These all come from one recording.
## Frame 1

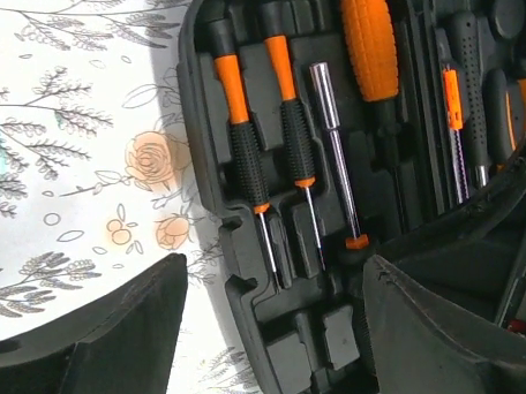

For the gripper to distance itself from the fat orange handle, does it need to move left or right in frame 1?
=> left
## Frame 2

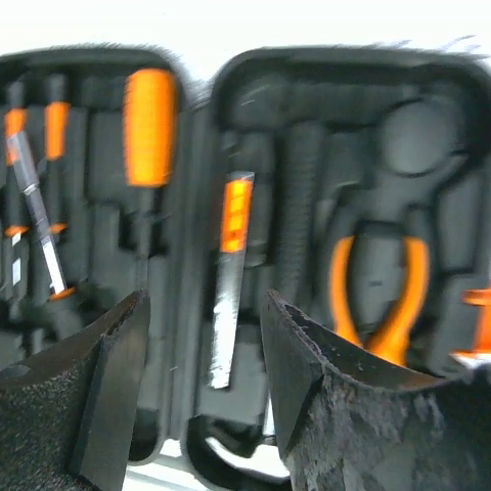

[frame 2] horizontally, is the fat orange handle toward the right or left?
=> left
